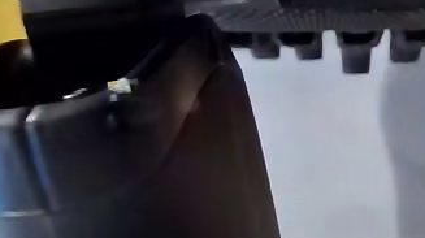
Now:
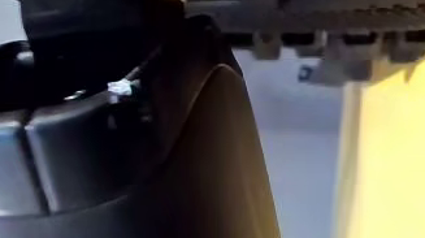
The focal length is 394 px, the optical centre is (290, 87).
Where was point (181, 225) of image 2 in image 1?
on the gripper
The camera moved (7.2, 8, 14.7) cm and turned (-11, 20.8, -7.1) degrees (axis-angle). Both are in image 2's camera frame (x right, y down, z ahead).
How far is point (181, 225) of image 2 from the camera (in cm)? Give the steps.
In image 1: it moves with the camera, so can't triangulate
Depth by eye: about 5.0 cm
